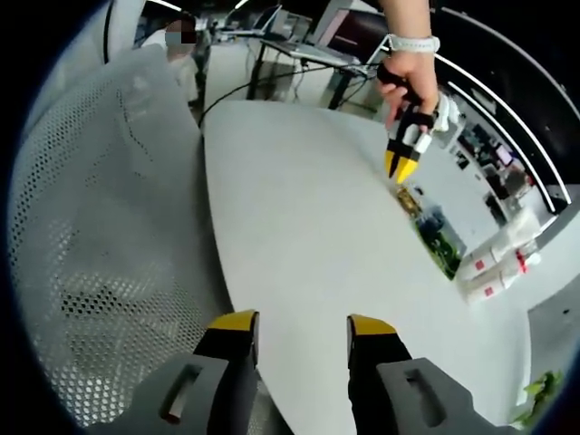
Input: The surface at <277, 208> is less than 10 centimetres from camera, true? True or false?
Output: False
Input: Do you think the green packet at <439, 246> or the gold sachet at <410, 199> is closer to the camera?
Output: The green packet, it seems.
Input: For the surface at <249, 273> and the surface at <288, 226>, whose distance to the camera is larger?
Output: It's the surface at <288, 226>.
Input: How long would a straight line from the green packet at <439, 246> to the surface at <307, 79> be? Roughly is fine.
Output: Around 177 centimetres, point to point.
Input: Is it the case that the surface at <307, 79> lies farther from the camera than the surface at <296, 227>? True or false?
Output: True
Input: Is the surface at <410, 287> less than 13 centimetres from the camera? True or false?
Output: False
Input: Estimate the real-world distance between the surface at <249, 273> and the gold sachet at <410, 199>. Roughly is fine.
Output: Estimated: 29 centimetres.
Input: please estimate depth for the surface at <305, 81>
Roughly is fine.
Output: It's 138 centimetres away.
